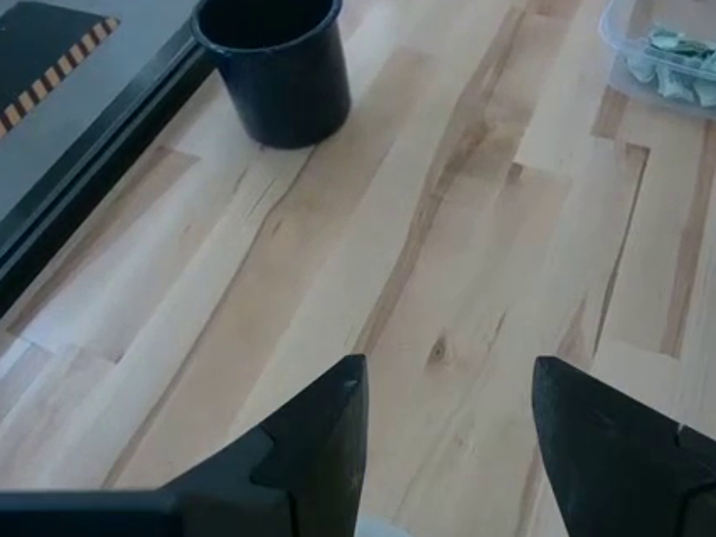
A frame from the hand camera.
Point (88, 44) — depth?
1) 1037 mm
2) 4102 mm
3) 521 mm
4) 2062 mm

4

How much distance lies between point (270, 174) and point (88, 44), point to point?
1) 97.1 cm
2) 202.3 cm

2

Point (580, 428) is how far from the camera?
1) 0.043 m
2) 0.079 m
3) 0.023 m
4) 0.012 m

2

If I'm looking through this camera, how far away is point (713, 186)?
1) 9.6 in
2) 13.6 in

2

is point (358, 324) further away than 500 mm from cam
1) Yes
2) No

2

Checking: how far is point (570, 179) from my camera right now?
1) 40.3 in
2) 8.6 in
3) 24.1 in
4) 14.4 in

4

